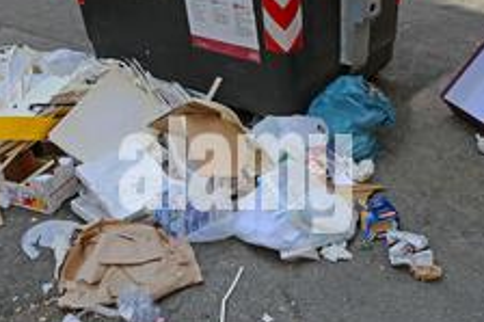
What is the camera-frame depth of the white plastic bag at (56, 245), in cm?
393.4
